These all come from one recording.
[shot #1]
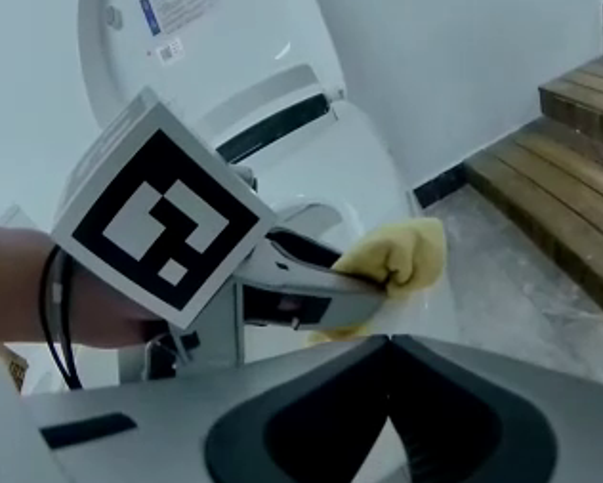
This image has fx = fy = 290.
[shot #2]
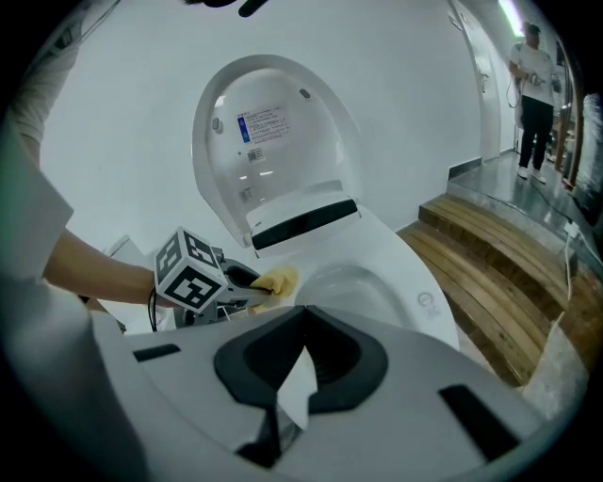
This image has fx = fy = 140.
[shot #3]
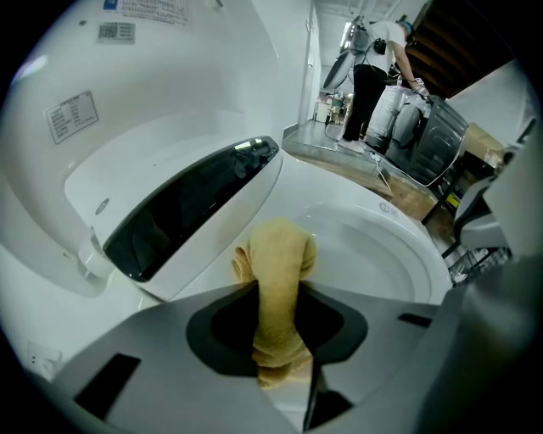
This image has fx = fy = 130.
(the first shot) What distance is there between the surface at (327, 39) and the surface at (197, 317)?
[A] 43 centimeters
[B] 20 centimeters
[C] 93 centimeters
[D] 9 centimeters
[A] 43 centimeters

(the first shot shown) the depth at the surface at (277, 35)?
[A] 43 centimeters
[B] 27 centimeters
[A] 43 centimeters

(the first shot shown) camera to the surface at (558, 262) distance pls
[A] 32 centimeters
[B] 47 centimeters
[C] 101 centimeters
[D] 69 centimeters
[B] 47 centimeters

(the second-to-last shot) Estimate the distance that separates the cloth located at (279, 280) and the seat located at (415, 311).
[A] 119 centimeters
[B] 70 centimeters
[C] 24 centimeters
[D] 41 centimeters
[C] 24 centimeters

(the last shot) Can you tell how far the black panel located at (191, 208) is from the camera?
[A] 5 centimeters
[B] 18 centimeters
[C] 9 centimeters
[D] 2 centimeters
[C] 9 centimeters

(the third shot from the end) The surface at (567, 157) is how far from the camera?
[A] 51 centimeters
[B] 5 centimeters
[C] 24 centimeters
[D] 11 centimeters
[A] 51 centimeters

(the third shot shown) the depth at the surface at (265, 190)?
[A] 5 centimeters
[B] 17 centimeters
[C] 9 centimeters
[B] 17 centimeters

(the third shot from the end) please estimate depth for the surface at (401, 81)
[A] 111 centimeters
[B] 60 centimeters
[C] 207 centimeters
[B] 60 centimeters

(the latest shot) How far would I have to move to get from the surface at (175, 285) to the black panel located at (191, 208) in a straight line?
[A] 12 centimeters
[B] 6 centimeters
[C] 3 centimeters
[B] 6 centimeters

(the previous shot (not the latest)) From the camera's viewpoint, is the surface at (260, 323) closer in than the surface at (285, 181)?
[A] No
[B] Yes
[B] Yes

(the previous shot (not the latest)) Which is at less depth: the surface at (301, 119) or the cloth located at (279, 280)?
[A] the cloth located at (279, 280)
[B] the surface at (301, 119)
[A] the cloth located at (279, 280)

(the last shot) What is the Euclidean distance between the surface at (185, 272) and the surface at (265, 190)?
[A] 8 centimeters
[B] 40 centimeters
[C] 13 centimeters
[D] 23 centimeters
[C] 13 centimeters

